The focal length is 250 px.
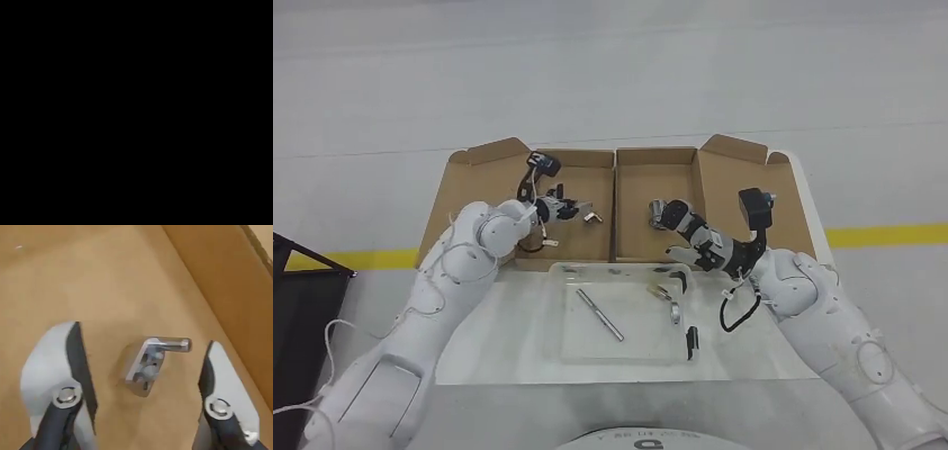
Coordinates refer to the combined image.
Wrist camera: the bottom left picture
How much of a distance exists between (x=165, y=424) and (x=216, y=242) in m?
0.13

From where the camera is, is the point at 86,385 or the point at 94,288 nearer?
the point at 86,385

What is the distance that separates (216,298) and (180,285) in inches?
1.22

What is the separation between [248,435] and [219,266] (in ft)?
0.42

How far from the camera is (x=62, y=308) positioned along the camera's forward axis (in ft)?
0.61

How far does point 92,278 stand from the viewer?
193 millimetres

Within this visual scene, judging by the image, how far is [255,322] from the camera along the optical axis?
17.3 centimetres

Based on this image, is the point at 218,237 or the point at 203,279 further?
the point at 203,279

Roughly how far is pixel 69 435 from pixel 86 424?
0.01m

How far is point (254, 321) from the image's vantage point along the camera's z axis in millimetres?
173

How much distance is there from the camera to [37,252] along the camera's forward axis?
189 mm

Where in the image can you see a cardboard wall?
(258, 239)

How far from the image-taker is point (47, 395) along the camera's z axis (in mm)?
95

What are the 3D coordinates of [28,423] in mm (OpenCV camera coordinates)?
(-73, 58, 165)

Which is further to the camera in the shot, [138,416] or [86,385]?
[138,416]

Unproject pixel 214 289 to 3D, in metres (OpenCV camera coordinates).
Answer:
(0.060, -0.038, 0.194)

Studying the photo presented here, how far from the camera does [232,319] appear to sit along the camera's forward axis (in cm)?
19.0

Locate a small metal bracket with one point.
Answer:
(151,365)

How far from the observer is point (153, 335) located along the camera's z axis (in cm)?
19.3
